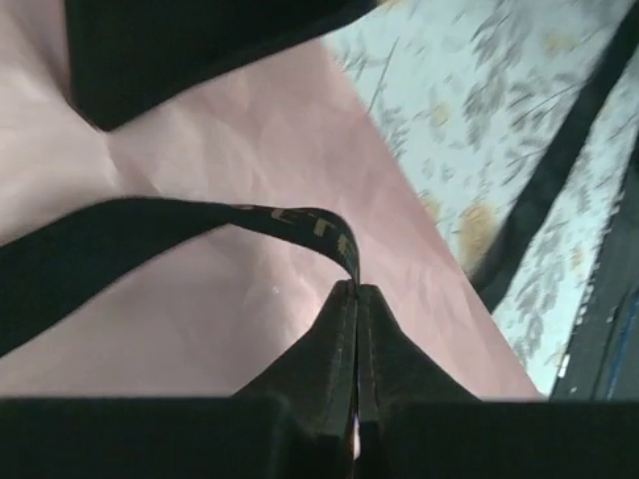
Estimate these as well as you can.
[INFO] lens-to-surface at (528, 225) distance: 31.0 cm
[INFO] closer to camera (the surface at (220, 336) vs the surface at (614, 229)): the surface at (220, 336)
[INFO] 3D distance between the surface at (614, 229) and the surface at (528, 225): 9.4 cm
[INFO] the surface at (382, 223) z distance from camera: 22.8 cm
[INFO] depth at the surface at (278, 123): 20.5 cm
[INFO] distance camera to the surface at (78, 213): 16.9 cm
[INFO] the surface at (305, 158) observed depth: 21.0 cm
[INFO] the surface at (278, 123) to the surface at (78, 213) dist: 7.4 cm
